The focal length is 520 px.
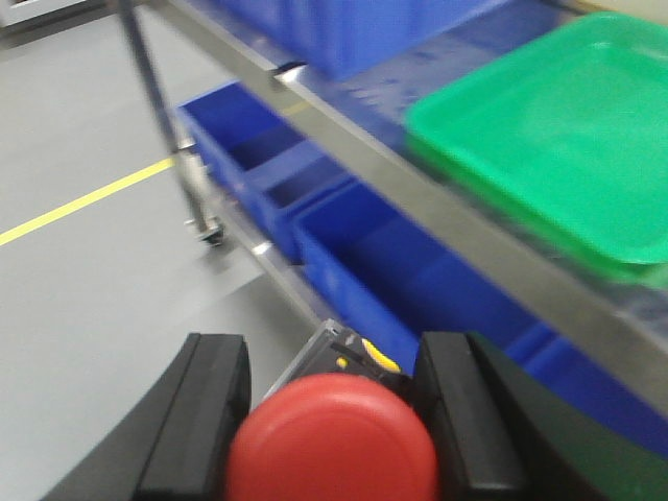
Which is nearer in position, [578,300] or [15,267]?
[578,300]

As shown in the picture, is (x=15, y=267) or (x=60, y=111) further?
(x=60, y=111)

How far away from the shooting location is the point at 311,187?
117.6 cm

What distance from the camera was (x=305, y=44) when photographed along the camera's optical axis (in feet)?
1.913

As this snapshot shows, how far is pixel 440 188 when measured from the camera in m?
0.429

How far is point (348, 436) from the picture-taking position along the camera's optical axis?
85 millimetres

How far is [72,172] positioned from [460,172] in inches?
72.76

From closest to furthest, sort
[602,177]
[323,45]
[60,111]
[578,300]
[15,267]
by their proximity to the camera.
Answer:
[578,300] → [602,177] → [323,45] → [15,267] → [60,111]

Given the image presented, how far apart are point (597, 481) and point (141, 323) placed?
4.932 ft

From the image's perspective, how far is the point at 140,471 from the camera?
73mm

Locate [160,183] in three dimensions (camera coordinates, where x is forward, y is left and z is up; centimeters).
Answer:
(185.4, 62.3, 18.3)

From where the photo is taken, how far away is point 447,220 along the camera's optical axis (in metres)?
0.437

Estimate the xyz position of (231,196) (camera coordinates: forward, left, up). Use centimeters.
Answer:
(118.4, 23.6, 8.6)

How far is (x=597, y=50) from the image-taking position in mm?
586

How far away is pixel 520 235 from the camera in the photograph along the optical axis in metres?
0.387

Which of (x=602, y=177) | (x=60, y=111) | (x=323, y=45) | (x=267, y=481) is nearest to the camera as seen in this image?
(x=267, y=481)

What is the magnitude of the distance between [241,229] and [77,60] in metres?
1.983

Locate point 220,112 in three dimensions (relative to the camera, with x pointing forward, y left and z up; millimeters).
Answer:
(1240, 271, 293)

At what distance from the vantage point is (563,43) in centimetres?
57.0

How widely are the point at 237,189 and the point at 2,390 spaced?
0.841m

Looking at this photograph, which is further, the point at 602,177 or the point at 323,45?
the point at 323,45

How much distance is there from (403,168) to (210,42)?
15.61 inches

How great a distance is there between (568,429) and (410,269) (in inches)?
36.77
